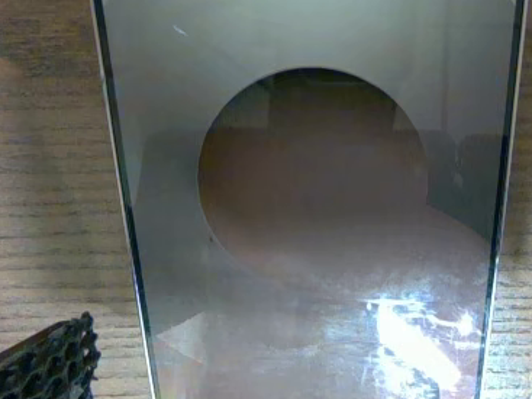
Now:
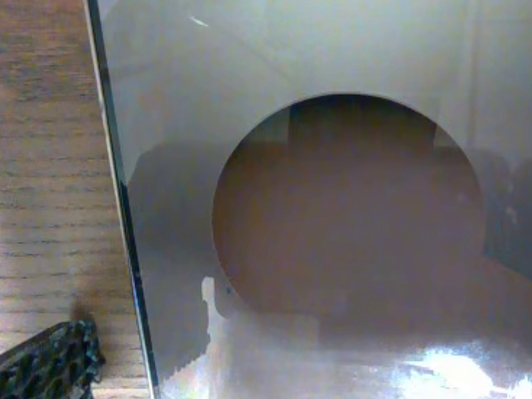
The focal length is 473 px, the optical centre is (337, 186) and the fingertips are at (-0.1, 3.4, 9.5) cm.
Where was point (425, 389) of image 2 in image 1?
[381, 324]
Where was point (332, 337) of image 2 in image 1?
[302, 280]
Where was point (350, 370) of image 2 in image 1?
[317, 309]
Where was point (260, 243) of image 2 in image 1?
[239, 198]
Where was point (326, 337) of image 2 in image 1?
[297, 280]
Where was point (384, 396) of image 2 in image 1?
[347, 332]
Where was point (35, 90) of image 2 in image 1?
[40, 67]
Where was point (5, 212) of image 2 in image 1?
[10, 177]
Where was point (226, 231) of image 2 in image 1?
[213, 189]
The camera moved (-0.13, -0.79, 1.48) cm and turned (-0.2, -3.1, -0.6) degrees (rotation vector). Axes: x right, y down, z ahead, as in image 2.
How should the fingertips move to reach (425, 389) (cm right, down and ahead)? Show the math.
In image 1: (381, 324)
Lens distortion: small
With the camera's turn undone = (381, 324) rotated by (0.2, 3.1, 0.6) degrees = (405, 324)
Parallax in y = 324 - 389 = -65 px
Pixels from centre = 324 - 186 = 138 px
Depth = (focal length · move down - pixels from centre · move ahead) / parallax = (473 · (-0.79) - 138 · 1.48) / (-65) = (-373.67 - 204.24) / (-65) = -577.91 / (-65) = 8.9 cm
Right of the camera = (x - centre x) · depth / focal length = (425 - 337) · 8.9 / 473 = 1.7 cm
Down from the camera = (y - centre y) · depth / focal length = (389 - 186) · 8.9 / 473 = 3.8 cm
Offset = (right, down, depth) - fingertips = (1.7, 3.8, 8.9) - (-0.1, 3.4, 9.5) = (1.8, 0.4, -0.6) cm
Would closing now pinch that exact spot? yes
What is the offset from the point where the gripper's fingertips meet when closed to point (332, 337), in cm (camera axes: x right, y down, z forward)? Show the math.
In image 1: (302, 280)
Lens distortion: small
With the camera's turn undone = (302, 280) rotated by (0.2, 3.1, 0.6) degrees = (327, 278)
Parallax in y = 278 - 337 = -59 px
Pixels from centre = 278 - 186 = 92 px
Depth = (focal length · move down - pixels from centre · move ahead) / parallax = (473 · (-0.79) - 92 · 1.48) / (-59) = (-373.67 - 136.16) / (-59) = -509.83 / (-59) = 8.6 cm
Right of the camera = (x - centre x) · depth / focal length = (332 - 337) · 8.6 / 473 = -0.1 cm
Down from the camera = (y - centre y) · depth / focal length = (337 - 186) · 8.6 / 473 = 2.7 cm
Offset = (right, down, depth) - fingertips = (-0.1, 2.7, 8.6) - (-0.1, 3.4, 9.5) = (0.0, -0.7, -0.9) cm
Would closing now pinch that exact spot? yes
